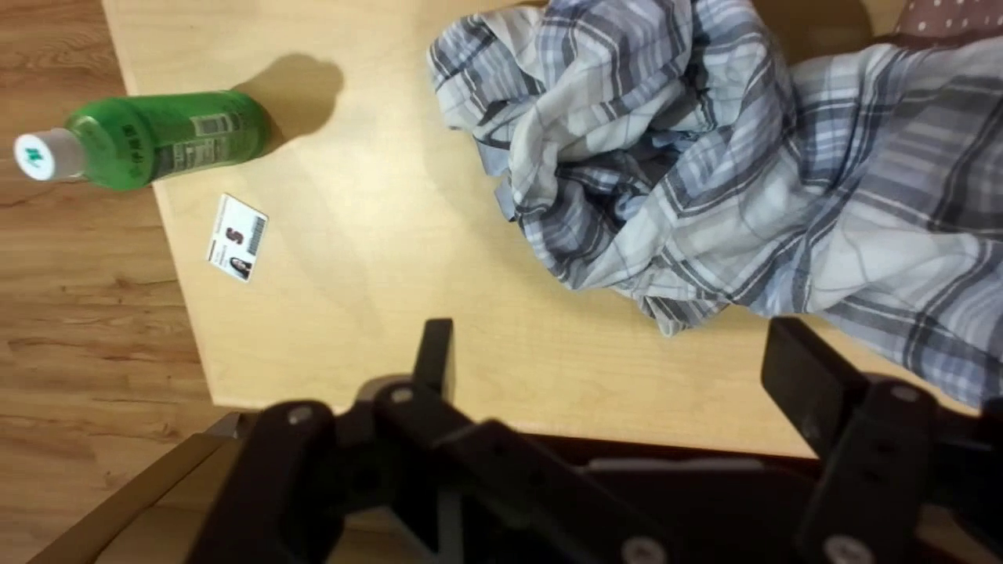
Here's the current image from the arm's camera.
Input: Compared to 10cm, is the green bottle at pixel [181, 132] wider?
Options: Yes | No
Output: No
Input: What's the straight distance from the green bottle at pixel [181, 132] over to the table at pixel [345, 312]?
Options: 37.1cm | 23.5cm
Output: 23.5cm
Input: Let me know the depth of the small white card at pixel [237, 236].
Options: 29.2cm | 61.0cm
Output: 61.0cm
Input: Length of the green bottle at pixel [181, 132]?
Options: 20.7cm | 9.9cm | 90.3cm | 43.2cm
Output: 20.7cm
